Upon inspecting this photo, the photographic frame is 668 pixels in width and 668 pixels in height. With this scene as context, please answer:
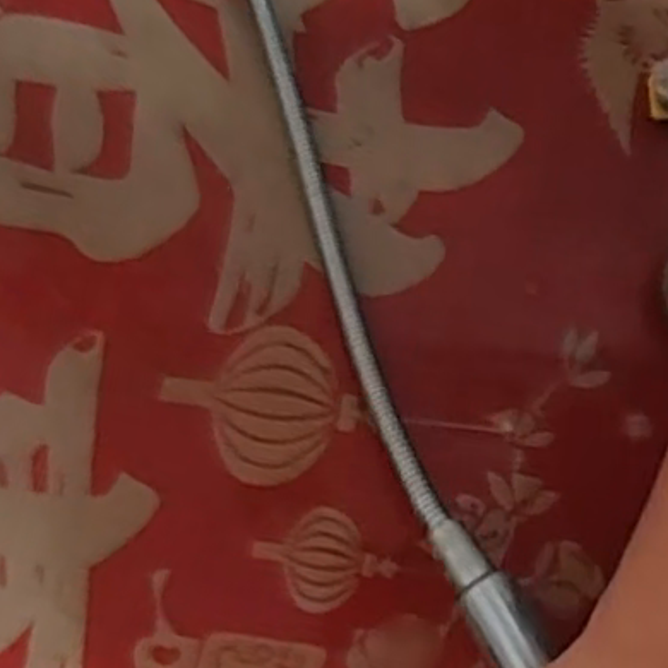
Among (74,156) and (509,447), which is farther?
(74,156)

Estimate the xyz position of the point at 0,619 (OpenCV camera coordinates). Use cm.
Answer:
(-16.0, 13.6, 50.6)

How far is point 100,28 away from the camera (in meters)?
0.608

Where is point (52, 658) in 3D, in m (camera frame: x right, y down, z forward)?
(-0.133, 0.153, 0.499)

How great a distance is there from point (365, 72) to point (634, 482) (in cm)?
27.9

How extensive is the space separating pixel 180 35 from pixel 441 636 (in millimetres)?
373

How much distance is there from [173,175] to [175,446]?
15.4cm

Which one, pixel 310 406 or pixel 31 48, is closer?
pixel 310 406

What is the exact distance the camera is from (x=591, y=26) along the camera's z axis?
59.7 cm

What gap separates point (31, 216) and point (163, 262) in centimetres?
8.0

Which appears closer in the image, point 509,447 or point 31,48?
point 509,447

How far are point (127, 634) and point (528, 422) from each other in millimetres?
225

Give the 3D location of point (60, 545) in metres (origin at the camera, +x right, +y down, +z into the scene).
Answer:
(-0.134, 0.103, 0.513)

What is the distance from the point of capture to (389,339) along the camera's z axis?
1.777 feet

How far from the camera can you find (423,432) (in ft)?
1.723

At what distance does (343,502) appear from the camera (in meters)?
0.519

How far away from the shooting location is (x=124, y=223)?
0.565 meters

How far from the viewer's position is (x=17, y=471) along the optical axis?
527 mm

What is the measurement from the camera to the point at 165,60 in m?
0.595

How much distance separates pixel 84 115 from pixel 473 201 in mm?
232

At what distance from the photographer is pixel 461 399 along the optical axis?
531 mm
